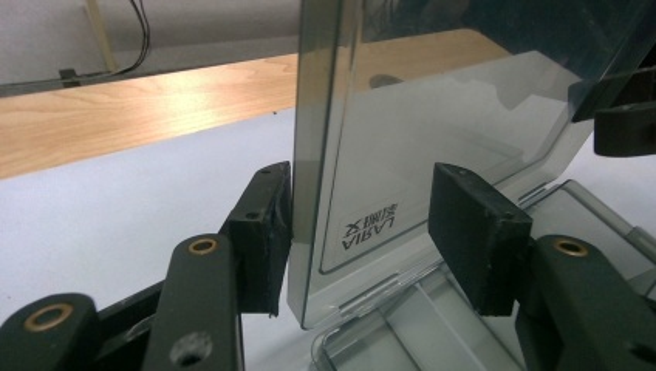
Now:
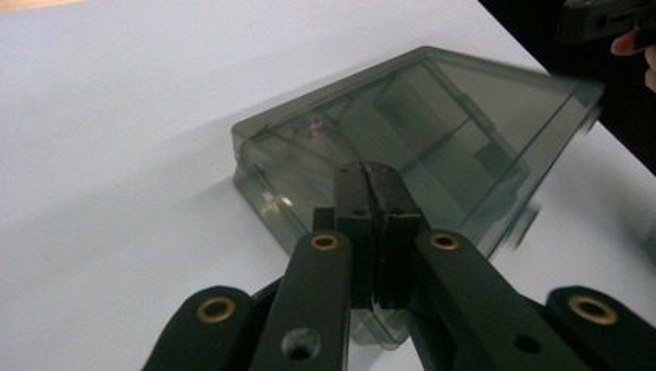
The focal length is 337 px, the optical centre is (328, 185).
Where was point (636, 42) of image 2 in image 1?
out of view
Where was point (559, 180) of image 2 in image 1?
out of view
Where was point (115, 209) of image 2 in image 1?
out of view
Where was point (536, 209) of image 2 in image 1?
out of view
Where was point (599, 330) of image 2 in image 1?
on the gripper
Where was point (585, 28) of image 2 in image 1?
moved
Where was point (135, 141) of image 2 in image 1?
hidden
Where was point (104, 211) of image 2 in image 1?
out of view
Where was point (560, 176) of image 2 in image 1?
out of view
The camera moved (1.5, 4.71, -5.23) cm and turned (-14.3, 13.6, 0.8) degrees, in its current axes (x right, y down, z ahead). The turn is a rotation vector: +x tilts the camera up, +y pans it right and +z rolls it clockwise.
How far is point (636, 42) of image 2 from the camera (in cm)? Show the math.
In image 1: out of view, so can't triangulate
Depth ≈ 24.3 cm
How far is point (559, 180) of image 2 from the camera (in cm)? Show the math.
In image 1: out of view, so can't triangulate
Depth ≈ 35.3 cm
